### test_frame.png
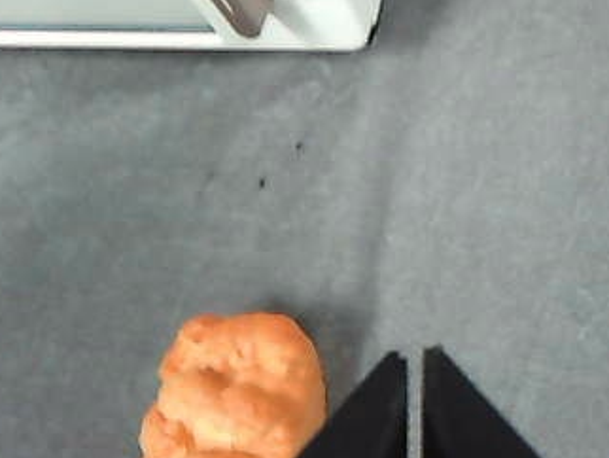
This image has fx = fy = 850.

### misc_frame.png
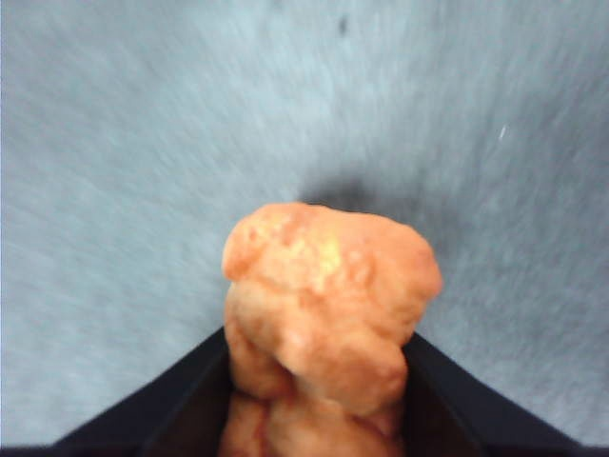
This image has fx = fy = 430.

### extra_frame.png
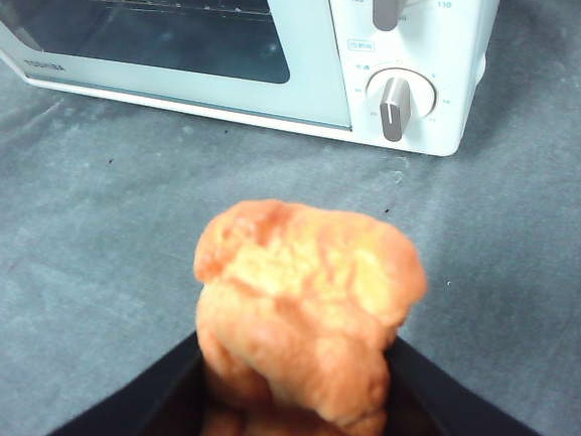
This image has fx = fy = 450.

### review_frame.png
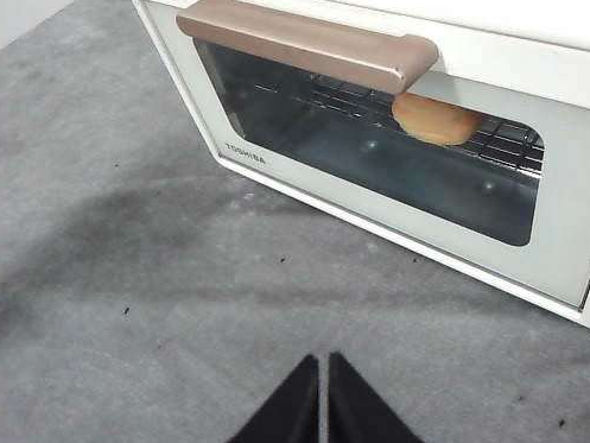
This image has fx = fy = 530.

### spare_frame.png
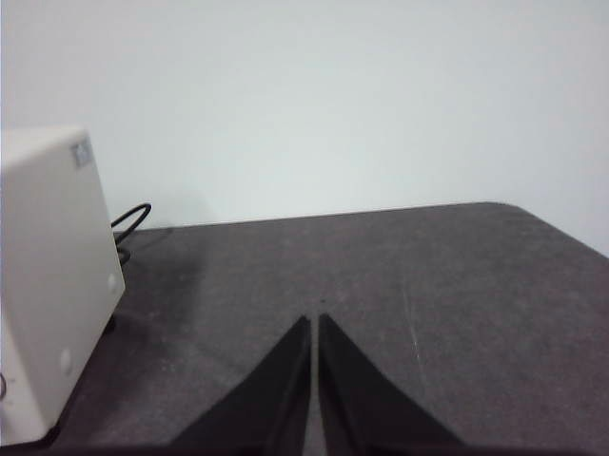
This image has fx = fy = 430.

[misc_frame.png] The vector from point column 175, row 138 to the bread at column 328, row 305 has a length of 9.6 centimetres.
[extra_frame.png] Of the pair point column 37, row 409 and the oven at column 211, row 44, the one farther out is the oven at column 211, row 44.
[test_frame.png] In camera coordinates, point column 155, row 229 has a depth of 36.7 centimetres.
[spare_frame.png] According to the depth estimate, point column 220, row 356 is 40.0 centimetres from the camera.
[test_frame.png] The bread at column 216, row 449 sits 27.4 centimetres from the camera.
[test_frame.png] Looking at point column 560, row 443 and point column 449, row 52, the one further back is point column 449, row 52.
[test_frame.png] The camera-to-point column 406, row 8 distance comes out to 36.7 centimetres.
